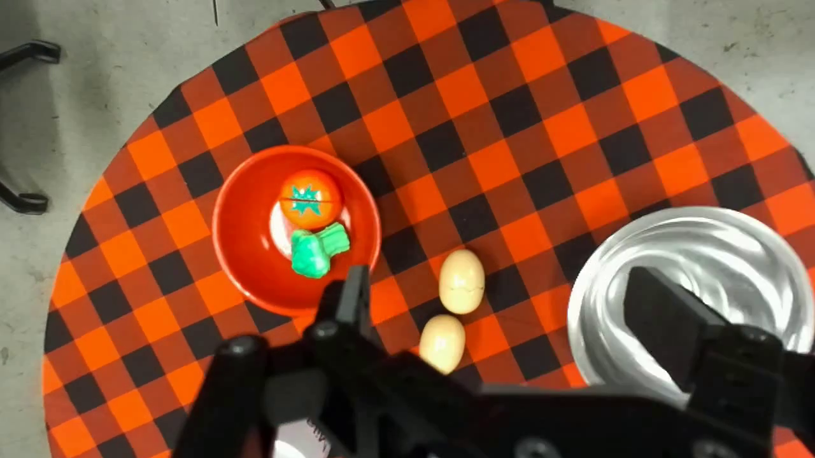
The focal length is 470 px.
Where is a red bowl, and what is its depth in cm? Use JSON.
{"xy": [250, 234], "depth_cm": 47.4}
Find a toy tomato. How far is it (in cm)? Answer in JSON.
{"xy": [309, 191], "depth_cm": 43.8}
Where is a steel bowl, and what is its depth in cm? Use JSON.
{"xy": [711, 247], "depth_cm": 41.0}
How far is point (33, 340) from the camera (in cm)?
138.9
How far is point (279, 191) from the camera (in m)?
0.48
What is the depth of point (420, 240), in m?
0.48
